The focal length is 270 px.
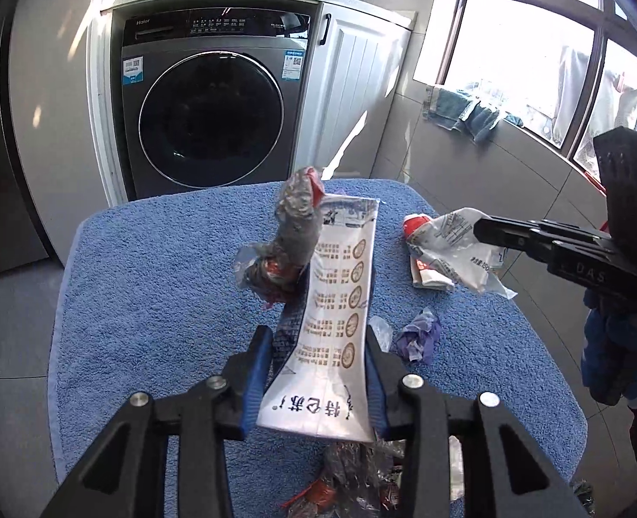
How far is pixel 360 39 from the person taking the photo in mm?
705

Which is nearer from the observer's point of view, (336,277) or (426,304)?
(336,277)

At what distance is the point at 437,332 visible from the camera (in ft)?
0.779

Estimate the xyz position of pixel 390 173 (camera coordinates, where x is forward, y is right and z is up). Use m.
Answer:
(1.095, 0.316, 0.376)

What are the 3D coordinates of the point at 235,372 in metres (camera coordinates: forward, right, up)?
(0.084, -0.029, -0.040)

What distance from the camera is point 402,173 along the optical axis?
1.031m

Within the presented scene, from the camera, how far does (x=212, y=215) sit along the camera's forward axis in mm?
329

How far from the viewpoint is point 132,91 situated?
51.6 centimetres

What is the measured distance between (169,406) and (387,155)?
3.915ft

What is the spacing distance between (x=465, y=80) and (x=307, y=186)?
1.110 meters

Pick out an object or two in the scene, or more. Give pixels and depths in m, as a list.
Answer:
- long printed wrapper (335,309): 0.112 m
- blue towel (145,283): 0.238 m

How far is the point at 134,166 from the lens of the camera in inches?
26.96

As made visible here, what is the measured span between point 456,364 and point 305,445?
0.175 metres

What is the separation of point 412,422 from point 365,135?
1147 millimetres

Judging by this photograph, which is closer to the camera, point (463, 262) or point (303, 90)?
point (463, 262)

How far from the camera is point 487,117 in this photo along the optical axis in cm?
60.0

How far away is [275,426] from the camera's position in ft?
0.266

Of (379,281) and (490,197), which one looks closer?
(379,281)
